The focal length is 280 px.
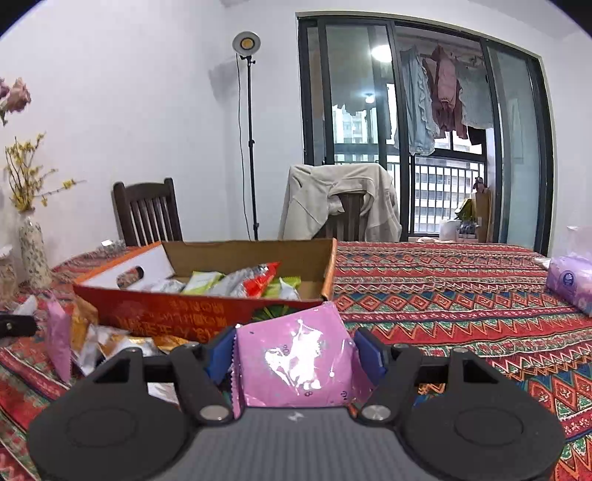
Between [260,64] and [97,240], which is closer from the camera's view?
[97,240]

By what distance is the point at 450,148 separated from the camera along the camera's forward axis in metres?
3.12

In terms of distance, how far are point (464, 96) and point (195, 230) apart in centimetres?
289.4

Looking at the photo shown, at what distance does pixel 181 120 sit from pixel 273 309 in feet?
4.87

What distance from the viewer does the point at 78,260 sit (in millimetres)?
651

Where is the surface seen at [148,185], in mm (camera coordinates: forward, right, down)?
(1031, -642, -355)

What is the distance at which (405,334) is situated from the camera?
0.930 ft

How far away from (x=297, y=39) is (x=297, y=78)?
37.6cm

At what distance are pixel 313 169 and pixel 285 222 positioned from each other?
10.94 inches

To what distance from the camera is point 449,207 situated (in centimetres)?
346.0

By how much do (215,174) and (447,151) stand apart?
3132 millimetres

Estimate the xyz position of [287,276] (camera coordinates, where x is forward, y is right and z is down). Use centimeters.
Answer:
(45.7, -1.6, 1.5)

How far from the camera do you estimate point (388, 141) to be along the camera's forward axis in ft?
6.14

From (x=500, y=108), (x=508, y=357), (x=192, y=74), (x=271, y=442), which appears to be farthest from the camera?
(x=500, y=108)

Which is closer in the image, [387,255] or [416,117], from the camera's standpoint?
[387,255]

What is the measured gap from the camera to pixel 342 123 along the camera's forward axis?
1909 mm

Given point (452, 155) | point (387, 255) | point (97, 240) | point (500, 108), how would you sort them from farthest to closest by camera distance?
1. point (452, 155)
2. point (500, 108)
3. point (97, 240)
4. point (387, 255)

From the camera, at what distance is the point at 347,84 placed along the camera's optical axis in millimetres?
1771

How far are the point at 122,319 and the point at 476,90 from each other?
339.0 centimetres

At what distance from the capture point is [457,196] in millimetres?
3402

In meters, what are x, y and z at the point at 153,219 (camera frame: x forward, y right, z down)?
(1.079, -0.627, -0.207)

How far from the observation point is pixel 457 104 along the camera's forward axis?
2237 millimetres

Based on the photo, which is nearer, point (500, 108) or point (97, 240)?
point (97, 240)
